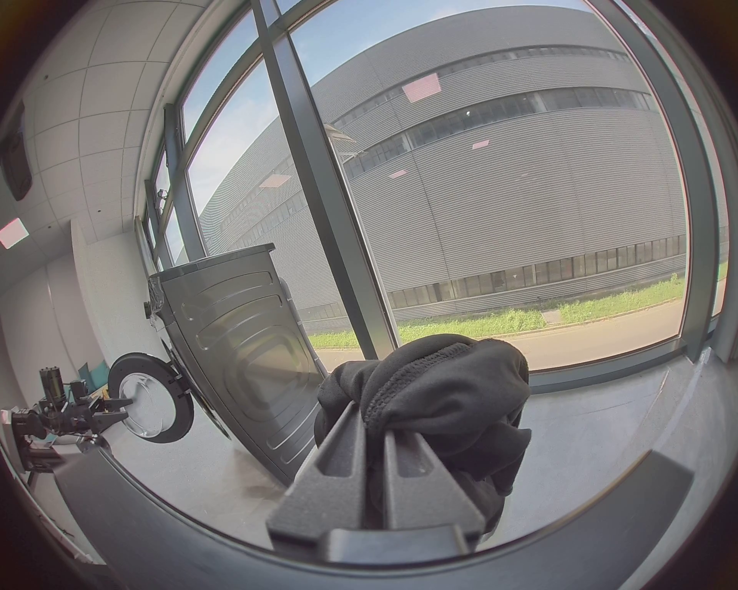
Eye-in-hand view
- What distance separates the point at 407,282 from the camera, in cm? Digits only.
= 76
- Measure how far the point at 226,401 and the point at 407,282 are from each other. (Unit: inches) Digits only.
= 28
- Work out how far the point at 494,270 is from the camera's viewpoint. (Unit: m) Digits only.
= 0.59
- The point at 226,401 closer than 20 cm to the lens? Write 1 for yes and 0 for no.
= 0
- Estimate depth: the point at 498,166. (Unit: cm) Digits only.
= 47
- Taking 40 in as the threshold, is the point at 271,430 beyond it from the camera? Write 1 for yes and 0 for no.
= 0
